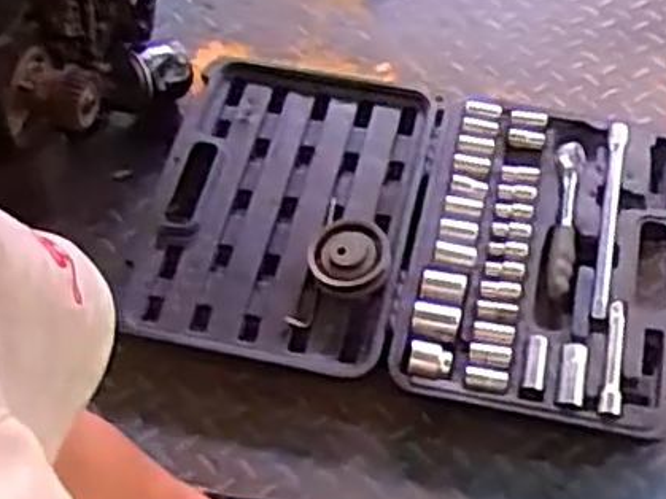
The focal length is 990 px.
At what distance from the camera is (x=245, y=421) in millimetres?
944

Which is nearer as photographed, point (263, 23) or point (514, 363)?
point (514, 363)

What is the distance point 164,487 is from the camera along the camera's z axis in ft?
2.093

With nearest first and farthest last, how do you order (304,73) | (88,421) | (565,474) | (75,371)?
1. (75,371)
2. (88,421)
3. (565,474)
4. (304,73)

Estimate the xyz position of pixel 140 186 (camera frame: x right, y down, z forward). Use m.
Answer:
(-0.217, -0.071, 1.113)

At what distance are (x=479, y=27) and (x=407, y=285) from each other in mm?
406

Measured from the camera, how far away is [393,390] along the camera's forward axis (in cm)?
92.0

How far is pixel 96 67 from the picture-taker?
103.1 centimetres

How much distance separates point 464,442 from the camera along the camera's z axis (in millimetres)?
917

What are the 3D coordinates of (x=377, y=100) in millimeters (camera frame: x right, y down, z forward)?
(50, -168, 1115)

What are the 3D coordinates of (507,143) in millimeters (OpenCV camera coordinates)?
(186, -113, 1053)

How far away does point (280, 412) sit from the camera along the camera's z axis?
94.0cm

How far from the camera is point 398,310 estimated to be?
3.133 ft

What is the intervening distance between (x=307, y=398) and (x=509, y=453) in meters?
0.195

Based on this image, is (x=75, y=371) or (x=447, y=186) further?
(x=447, y=186)

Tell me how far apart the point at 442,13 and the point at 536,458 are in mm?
576

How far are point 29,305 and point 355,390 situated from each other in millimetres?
557

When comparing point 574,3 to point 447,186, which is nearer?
point 447,186

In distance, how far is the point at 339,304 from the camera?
0.972m

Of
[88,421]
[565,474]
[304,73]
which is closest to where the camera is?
[88,421]

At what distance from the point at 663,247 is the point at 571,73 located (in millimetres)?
264

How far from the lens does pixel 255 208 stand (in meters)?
1.071

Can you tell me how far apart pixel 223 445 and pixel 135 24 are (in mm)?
464
